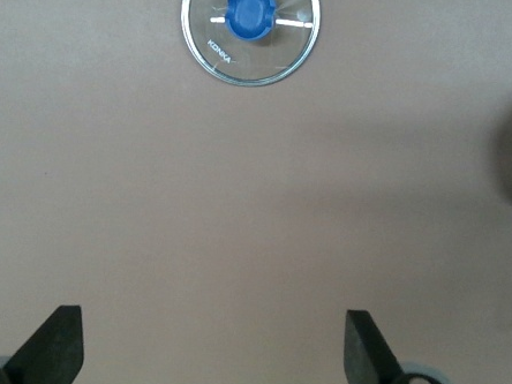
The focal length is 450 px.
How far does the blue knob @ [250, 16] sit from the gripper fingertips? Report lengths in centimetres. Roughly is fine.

About 41 cm straight-line.

